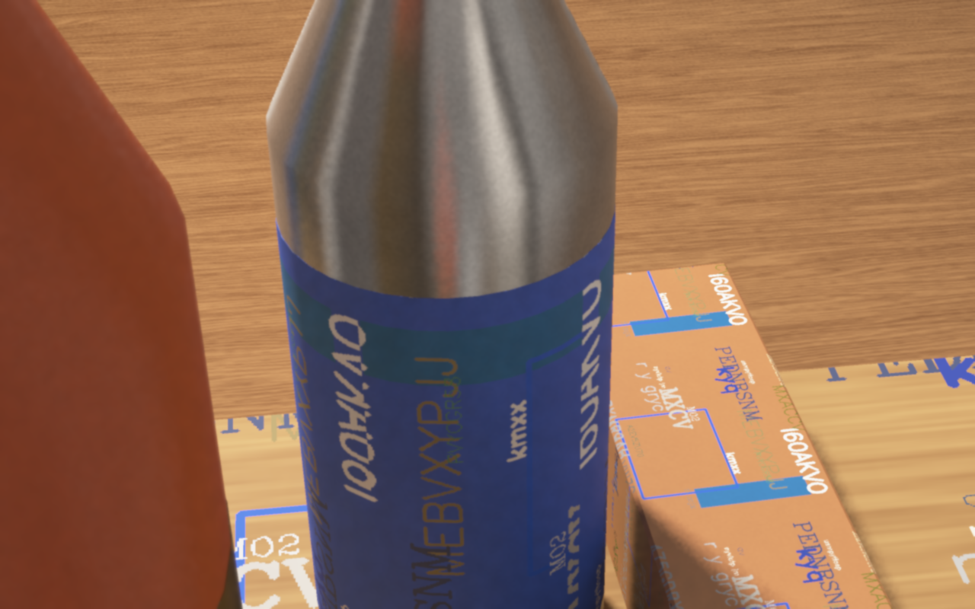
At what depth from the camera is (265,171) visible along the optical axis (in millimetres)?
1917

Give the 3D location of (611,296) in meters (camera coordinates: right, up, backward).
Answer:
(0.023, 0.001, -0.310)

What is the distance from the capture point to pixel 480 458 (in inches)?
11.87

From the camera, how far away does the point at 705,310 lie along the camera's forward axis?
40.2cm

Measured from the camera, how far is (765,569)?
332 mm

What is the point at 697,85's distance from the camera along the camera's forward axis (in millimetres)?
2061

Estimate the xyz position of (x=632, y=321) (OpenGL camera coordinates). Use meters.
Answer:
(0.034, -0.004, -0.399)

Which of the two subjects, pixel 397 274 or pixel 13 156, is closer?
pixel 13 156

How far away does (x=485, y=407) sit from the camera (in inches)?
11.61

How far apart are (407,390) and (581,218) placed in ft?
0.138

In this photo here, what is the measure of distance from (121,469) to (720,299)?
0.277 metres

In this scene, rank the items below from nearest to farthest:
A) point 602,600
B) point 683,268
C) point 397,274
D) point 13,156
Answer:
point 13,156 → point 397,274 → point 602,600 → point 683,268

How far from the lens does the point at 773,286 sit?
1715mm

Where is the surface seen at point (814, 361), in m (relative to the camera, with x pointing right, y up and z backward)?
(0.310, -0.055, -1.614)

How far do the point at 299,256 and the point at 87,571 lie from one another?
5.96 inches

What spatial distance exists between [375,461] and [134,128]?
1.759 meters

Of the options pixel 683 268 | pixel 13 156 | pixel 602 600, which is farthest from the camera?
pixel 683 268

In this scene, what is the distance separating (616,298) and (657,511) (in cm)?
7.5

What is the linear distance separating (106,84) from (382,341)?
74.00 inches

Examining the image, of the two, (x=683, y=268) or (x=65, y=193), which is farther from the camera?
(x=683, y=268)

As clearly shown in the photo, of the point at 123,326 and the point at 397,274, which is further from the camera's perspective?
the point at 397,274

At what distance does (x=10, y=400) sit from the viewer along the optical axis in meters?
0.131

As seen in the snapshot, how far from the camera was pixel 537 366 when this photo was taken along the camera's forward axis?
29.4cm
